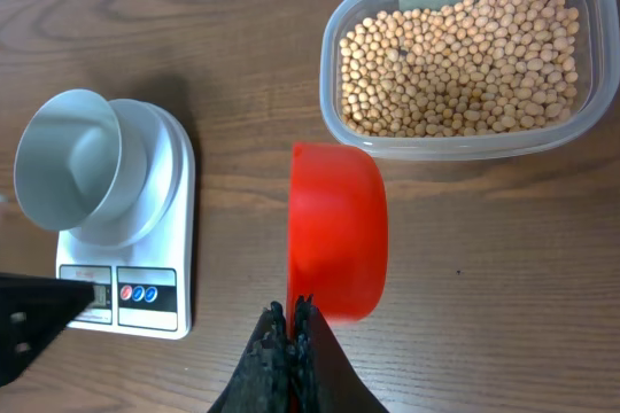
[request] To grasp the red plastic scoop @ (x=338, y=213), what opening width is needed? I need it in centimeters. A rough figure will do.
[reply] 3 centimeters
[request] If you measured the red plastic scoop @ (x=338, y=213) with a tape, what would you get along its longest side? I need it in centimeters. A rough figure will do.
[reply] 6 centimeters.
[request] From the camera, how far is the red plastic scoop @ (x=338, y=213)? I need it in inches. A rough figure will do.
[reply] I'd estimate 4 inches.
